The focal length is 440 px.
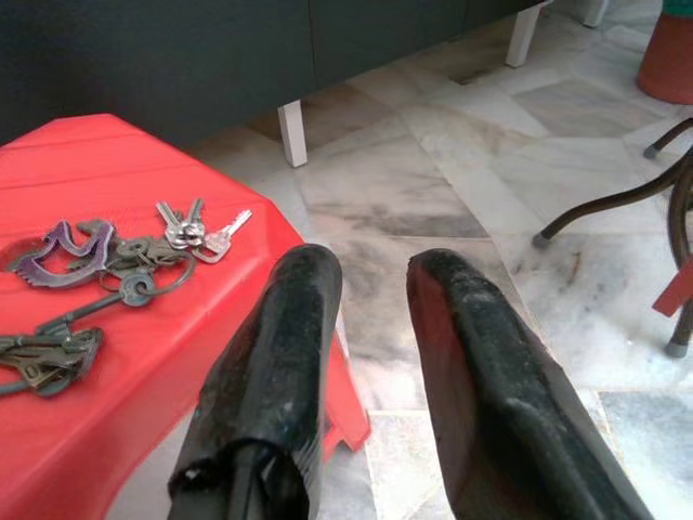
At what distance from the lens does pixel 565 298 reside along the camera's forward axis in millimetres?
768

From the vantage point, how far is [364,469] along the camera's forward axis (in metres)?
0.601

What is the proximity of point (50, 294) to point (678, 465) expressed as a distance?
2.509 ft

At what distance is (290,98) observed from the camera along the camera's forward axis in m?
0.777

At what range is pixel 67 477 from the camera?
0.209 meters

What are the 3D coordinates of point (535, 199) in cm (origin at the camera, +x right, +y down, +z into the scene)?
(40.3, -11.6, 90.7)

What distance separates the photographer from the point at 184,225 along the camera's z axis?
0.274 m

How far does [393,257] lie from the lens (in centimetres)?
83.5

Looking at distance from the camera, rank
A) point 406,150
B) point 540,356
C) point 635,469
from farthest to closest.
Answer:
point 406,150, point 635,469, point 540,356

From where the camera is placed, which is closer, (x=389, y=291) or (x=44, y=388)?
(x=44, y=388)

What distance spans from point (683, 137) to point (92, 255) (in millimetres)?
1228

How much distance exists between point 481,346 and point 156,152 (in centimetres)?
33.5

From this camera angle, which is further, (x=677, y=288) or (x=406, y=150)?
(x=406, y=150)

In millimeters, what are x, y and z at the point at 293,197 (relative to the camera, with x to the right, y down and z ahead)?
(-106, -124, 943)

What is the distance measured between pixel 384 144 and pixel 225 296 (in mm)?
849

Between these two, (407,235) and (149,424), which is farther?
(407,235)

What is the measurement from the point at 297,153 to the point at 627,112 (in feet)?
2.727

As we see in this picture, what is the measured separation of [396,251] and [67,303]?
65.1 cm

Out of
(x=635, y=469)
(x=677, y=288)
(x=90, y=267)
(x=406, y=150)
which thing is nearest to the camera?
(x=90, y=267)

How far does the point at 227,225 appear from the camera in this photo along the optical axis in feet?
0.922

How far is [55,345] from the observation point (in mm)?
223

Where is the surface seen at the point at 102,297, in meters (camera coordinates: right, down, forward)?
(-0.136, 0.024, 0.247)

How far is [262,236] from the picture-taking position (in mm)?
279
